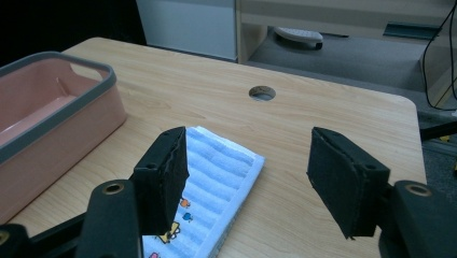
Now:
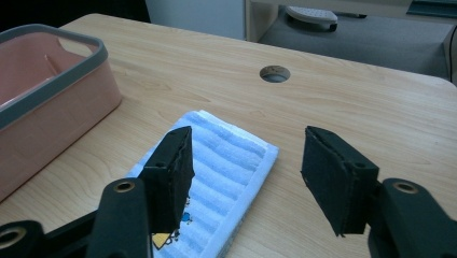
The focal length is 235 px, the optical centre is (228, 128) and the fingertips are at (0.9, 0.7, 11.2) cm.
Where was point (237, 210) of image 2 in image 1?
[230, 209]
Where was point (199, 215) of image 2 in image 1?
[199, 214]
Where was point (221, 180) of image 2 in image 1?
[216, 185]
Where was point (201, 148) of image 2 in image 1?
[198, 159]
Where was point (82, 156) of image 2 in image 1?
[93, 167]
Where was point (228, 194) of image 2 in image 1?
[223, 196]
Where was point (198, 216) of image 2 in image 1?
[198, 215]
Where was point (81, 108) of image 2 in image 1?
[92, 125]
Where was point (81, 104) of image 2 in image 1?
[92, 122]
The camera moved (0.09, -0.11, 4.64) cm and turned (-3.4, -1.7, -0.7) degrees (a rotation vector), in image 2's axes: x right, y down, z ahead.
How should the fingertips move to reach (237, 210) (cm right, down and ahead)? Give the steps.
Match in image 1: (230, 209)
Lens distortion: small
With the camera's turn undone = (230, 209) rotated by (3.4, 1.7, 0.7) degrees = (236, 194)
Parallax in y = 194 - 210 = -16 px
Pixels from centre = 194 - 128 = 66 px
Depth = (focal length * move down - pixels from centre * move ahead) / parallax = (235 * (-0.11) - 66 * 4.64) / (-16) = (-25.85 - 306.24) / (-16) = -332.09 / (-16) = 20.8 cm
Right of the camera = (x - centre x) * depth / focal length = (237 - 228) * 20.8 / 235 = 0.8 cm
Down from the camera = (y - centre y) * depth / focal length = (210 - 128) * 20.8 / 235 = 7.3 cm
Offset = (right, down, depth) - fingertips = (0.8, 7.3, 20.8) - (0.9, 0.7, 11.2) = (-0.1, 6.6, 9.6) cm
Between the fingers? no
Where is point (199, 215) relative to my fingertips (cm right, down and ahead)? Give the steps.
Match in image 1: (199, 214)
Lens distortion: small
With the camera's turn undone = (199, 214) rotated by (3.4, 1.7, 0.7) degrees = (206, 198)
Parallax in y = 198 - 215 = -17 px
Pixels from centre = 198 - 128 = 70 px
Depth = (focal length * move down - pixels from centre * move ahead) / parallax = (235 * (-0.11) - 70 * 4.64) / (-17) = (-25.85 - 324.8) / (-17) = -350.65 / (-17) = 20.6 cm
Right of the camera = (x - centre x) * depth / focal length = (199 - 228) * 20.6 / 235 = -2.5 cm
Down from the camera = (y - centre y) * depth / focal length = (215 - 128) * 20.6 / 235 = 7.6 cm
Offset = (right, down, depth) - fingertips = (-2.5, 7.6, 20.6) - (0.9, 0.7, 11.2) = (-3.4, 6.9, 9.4) cm
Between the fingers? no
